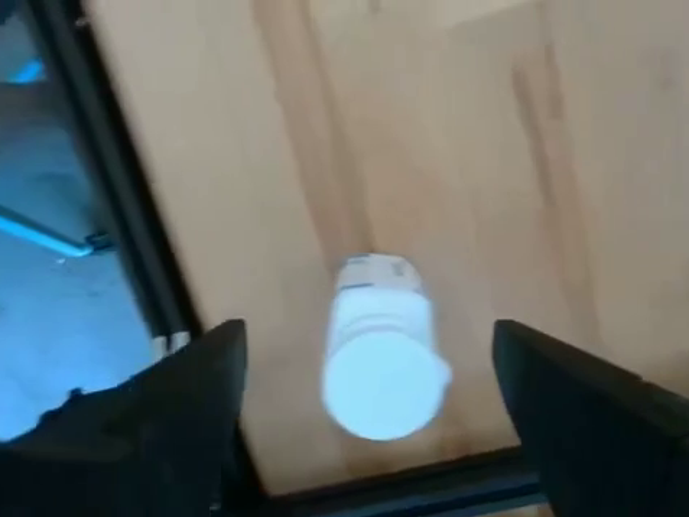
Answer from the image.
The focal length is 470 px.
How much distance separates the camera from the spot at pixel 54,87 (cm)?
20.8 cm
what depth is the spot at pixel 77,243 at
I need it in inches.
40.1 in
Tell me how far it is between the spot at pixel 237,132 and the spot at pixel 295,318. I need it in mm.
96 mm
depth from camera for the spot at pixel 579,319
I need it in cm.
23.5 cm
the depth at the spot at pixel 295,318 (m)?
0.245 m
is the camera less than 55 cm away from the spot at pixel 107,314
no
